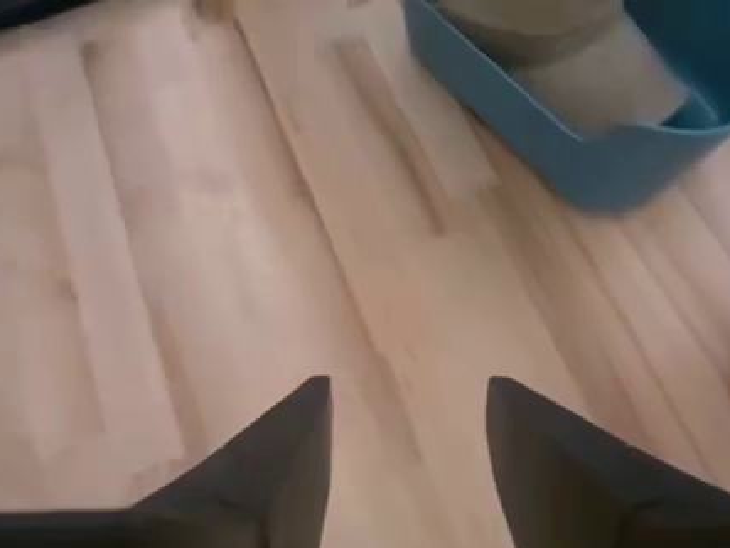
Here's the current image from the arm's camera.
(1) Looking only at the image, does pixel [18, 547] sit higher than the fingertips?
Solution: no
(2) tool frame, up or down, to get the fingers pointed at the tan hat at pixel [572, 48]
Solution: up
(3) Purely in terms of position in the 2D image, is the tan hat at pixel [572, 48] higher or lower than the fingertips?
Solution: higher
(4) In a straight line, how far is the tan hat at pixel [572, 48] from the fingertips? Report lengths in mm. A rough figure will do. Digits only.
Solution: 359
